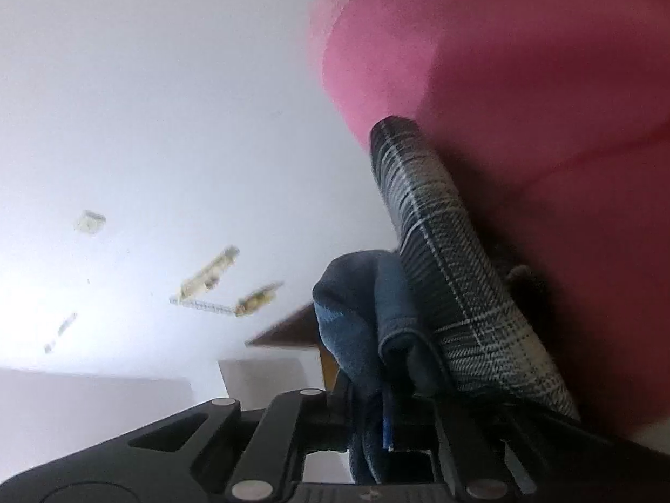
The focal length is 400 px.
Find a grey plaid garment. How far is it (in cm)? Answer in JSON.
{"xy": [492, 351], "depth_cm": 9.5}
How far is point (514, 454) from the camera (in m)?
0.07
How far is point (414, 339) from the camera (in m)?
0.11
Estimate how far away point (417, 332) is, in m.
0.11
